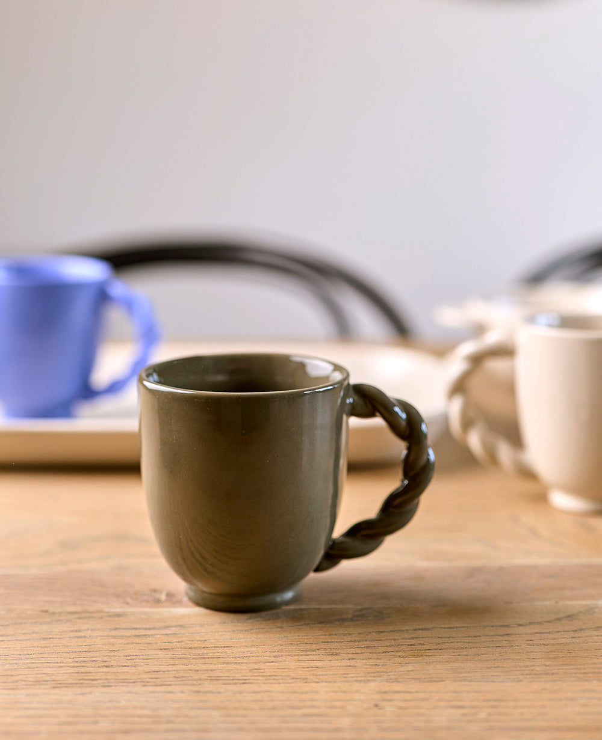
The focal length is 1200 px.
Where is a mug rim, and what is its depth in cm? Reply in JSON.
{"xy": [242, 394], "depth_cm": 45.5}
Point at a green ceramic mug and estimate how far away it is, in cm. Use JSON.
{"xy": [262, 471], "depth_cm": 46.1}
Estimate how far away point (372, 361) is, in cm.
85.3
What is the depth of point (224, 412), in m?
0.456
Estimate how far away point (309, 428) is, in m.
0.466
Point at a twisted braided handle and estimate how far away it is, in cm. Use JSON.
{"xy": [409, 474], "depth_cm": 49.2}
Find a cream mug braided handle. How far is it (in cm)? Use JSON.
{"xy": [471, 414], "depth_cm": 63.3}
